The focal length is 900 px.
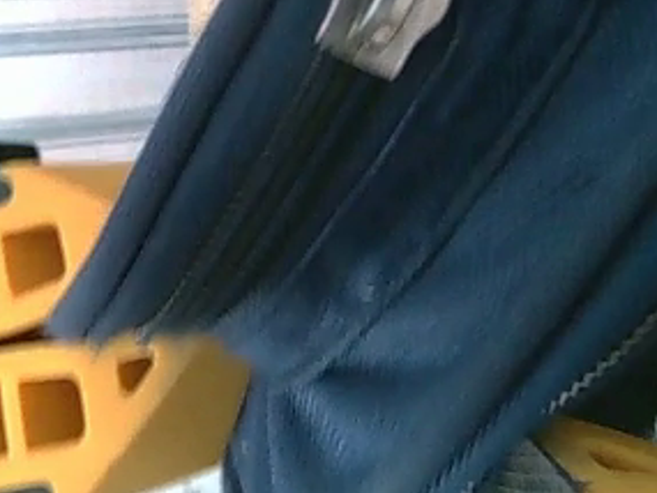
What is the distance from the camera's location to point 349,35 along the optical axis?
85 mm

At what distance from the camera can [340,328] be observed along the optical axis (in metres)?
0.10

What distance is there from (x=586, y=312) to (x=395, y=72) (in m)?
0.03

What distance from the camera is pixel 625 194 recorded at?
86 mm

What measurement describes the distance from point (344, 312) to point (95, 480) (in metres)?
0.04

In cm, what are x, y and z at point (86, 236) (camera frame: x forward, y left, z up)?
(12.3, 3.4, 0.1)

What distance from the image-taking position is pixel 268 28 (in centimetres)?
8.5

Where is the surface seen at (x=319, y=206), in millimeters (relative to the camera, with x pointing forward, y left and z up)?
(96, 1, 4)

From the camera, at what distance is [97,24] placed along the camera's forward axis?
68.3 cm

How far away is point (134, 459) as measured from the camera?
119 mm

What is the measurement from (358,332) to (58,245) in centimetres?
5.3

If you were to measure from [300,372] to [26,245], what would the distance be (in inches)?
1.90

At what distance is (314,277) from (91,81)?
63.5cm

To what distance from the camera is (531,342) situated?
0.294ft

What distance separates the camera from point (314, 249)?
10.0 cm

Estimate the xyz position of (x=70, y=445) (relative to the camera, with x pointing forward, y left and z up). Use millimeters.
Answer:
(121, 34, -26)

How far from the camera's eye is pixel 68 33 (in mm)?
675
